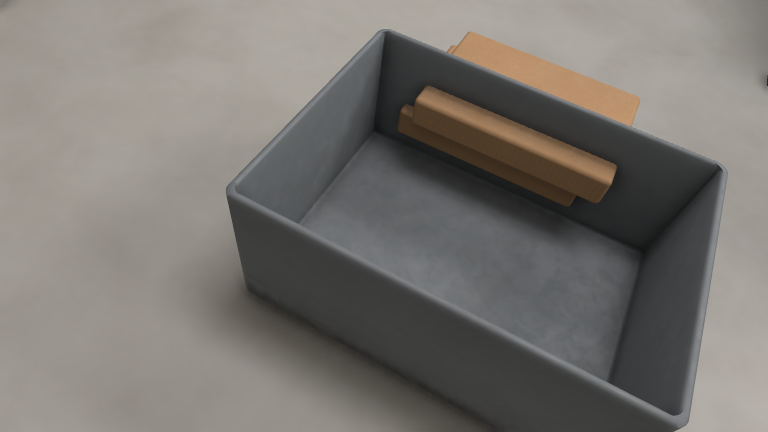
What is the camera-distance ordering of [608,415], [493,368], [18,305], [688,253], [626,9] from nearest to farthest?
[608,415]
[493,368]
[688,253]
[18,305]
[626,9]

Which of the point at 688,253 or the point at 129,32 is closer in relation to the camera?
the point at 688,253

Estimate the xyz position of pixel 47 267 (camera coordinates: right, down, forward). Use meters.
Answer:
(-0.643, 0.098, 1.017)

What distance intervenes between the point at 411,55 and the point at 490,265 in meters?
0.461

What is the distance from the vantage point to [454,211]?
3.862ft

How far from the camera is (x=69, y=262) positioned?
1.028 meters

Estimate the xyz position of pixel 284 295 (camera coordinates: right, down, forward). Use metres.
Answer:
(-0.178, 0.142, 0.952)

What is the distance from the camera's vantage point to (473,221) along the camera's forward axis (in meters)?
1.166

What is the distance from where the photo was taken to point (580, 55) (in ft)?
5.283

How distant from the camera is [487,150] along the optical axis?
43.04 inches

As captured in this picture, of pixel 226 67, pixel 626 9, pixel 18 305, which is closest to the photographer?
pixel 18 305

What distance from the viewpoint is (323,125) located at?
1.002 meters

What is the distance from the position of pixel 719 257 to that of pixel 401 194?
0.730 metres

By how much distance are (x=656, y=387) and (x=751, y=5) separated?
1770mm

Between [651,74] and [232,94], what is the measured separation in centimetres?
121.2

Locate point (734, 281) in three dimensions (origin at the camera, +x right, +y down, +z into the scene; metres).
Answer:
(0.766, 0.143, 1.163)

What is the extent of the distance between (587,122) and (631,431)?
1.807 feet

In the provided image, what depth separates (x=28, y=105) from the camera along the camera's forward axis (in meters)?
1.260

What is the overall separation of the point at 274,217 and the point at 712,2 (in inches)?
74.21

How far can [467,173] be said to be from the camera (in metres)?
1.246

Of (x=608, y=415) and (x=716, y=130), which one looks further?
(x=716, y=130)

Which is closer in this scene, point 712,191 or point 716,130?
point 712,191

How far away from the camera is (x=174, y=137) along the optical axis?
4.090ft
